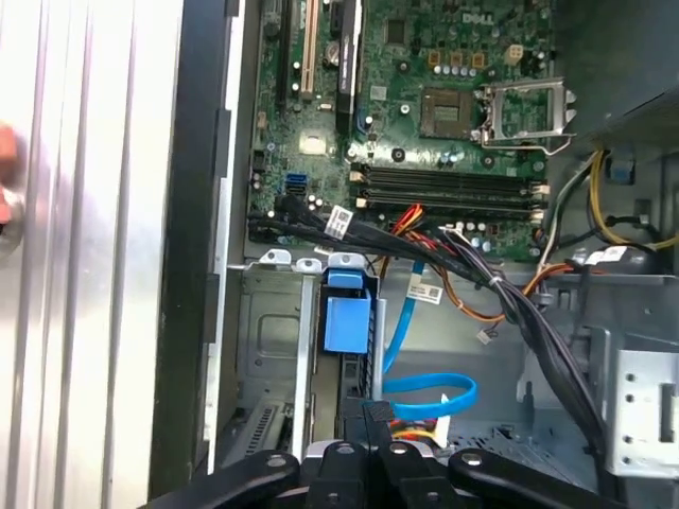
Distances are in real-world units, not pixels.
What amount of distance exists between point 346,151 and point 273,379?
0.660ft

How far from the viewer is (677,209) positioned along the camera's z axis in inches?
13.88

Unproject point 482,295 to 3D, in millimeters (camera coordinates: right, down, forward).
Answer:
(124, 31, 360)

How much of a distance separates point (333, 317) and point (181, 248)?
7.7cm

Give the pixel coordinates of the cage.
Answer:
[430, 396]

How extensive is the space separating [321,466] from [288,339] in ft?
0.83

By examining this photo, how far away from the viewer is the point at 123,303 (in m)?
0.36

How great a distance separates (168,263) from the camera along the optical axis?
188 millimetres

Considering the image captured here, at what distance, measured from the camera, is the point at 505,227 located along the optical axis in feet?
1.15

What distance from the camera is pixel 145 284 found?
0.36 meters

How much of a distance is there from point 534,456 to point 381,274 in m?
0.18

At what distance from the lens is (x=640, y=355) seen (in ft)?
0.67

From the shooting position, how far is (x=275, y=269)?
220 mm

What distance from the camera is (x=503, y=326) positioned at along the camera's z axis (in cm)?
36.2

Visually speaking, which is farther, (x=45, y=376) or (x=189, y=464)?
(x=45, y=376)

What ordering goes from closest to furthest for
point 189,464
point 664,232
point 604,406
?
point 189,464 < point 604,406 < point 664,232

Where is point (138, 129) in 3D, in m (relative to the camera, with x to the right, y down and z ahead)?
(-0.173, -0.113, 0.365)

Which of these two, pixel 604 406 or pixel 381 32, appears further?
pixel 381 32
